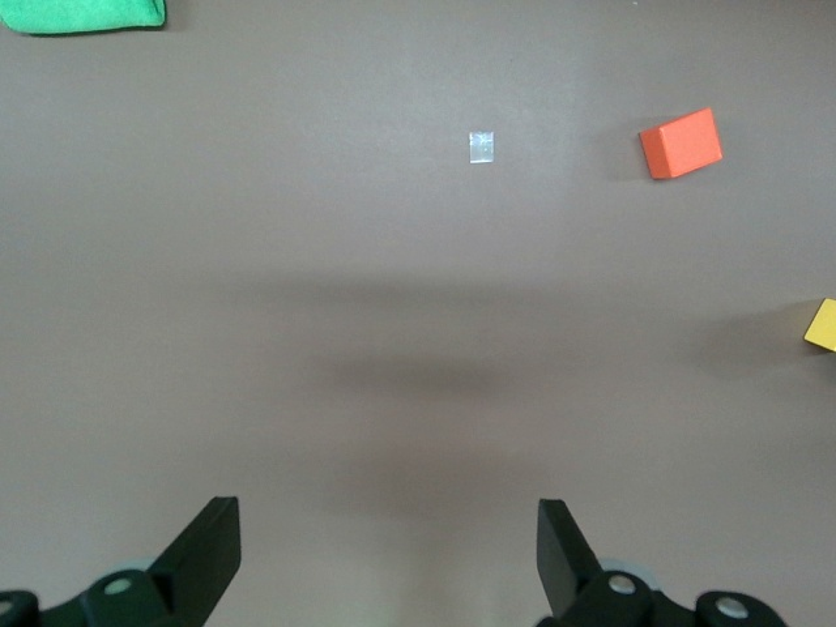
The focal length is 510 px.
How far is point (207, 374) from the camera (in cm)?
59.0
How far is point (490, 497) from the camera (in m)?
0.623
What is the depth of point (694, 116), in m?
0.460
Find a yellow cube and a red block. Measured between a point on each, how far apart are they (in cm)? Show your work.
Yellow cube: pixel (814, 336), depth ~ 54.3 cm
Red block: pixel (683, 144), depth ~ 46.8 cm
Offset across the image ~ 25.7 cm
Depth offset = 54.3 - 46.8 = 7.5 cm
Distance = sqrt(offset across the image**2 + depth offset**2) = sqrt(25.7**2 + 7.5**2) = 26.8 cm
